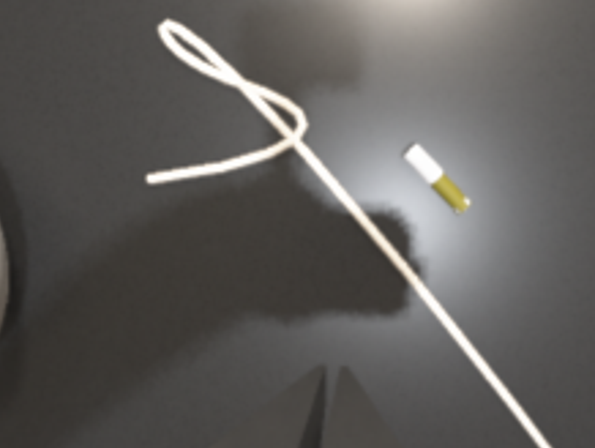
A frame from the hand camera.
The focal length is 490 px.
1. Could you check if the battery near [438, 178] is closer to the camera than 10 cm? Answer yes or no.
no
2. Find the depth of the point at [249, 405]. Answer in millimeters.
294 mm
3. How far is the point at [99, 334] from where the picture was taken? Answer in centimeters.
30.2 cm
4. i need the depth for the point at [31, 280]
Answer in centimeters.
30.4 cm
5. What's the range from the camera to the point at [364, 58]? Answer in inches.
10.0 in
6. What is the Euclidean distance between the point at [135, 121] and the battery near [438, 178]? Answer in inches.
7.0 in
